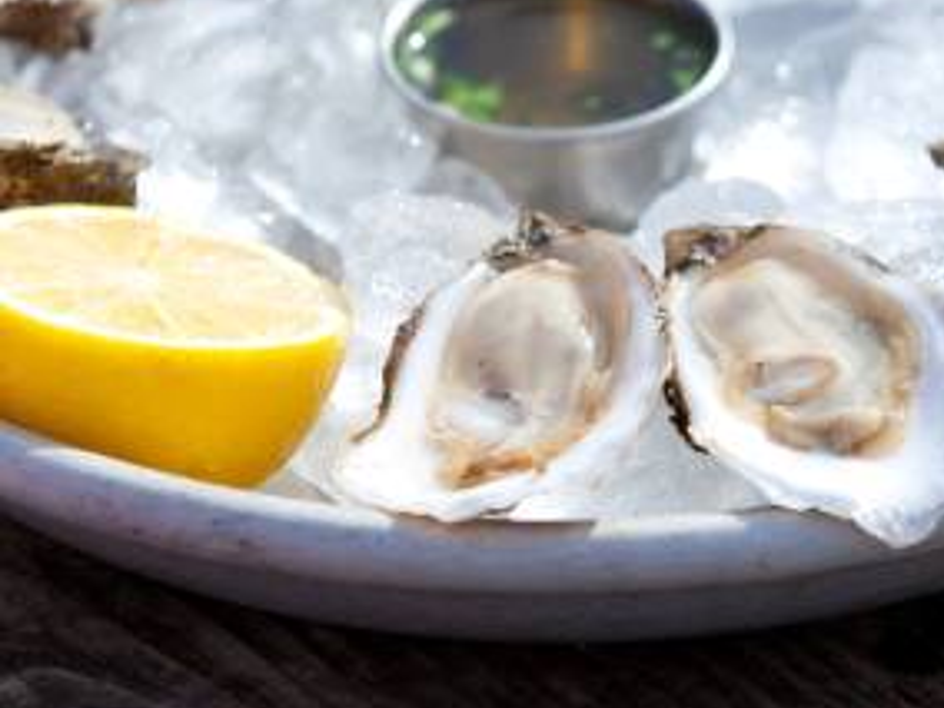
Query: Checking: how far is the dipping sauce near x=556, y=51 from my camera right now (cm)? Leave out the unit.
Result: 79.9
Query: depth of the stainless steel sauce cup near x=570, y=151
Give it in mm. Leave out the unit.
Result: 760
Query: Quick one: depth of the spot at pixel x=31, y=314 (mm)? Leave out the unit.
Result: 660
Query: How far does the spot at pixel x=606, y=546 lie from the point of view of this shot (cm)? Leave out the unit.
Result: 63.8
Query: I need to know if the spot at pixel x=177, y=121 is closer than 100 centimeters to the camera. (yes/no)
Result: Yes
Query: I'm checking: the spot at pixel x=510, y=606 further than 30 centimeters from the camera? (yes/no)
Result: Yes
